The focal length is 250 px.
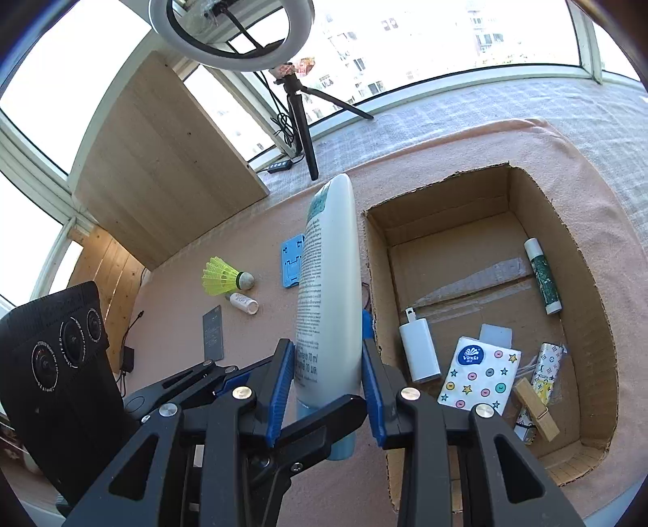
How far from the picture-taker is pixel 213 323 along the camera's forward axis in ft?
1.262

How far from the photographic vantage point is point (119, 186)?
17.44 inches

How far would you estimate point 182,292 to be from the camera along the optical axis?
19.66 inches

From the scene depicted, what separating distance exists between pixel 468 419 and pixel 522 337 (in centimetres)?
15.5

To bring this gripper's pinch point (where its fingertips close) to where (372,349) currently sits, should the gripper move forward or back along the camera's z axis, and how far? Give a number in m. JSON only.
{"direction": "back", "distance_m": 0.023}

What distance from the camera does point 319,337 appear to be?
0.104 metres

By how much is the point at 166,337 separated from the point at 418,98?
745 mm

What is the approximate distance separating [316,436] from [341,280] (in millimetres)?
64

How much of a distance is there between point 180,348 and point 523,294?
528mm

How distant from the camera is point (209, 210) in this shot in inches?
20.15

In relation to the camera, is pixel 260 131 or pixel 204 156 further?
pixel 260 131

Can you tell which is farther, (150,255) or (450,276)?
(150,255)

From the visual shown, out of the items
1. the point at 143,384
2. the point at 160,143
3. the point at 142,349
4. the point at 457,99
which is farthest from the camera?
the point at 142,349

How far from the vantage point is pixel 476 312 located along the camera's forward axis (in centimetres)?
19.4

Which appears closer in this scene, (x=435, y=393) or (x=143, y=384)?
(x=435, y=393)

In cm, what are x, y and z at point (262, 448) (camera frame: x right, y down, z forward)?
(-2.0, 5.3, 6.5)

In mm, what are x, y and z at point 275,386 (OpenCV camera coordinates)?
(-18, 37, 82)

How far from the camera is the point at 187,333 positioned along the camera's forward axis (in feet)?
1.378

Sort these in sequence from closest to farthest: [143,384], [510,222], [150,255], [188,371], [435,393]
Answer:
[188,371] → [435,393] → [510,222] → [143,384] → [150,255]

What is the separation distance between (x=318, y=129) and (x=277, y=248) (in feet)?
1.028

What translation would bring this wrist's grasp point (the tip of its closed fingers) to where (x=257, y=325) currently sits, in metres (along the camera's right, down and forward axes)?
(-0.094, 0.023, 0.200)

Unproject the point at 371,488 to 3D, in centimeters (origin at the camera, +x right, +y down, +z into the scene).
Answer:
(4.2, 19.0, 16.9)

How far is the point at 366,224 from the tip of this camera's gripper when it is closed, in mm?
136

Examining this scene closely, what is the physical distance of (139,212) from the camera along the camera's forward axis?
513 millimetres

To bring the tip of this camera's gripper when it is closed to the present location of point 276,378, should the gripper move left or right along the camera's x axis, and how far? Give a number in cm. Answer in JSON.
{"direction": "left", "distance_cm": 1.9}

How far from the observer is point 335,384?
0.099m

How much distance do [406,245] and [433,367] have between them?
5.57 inches
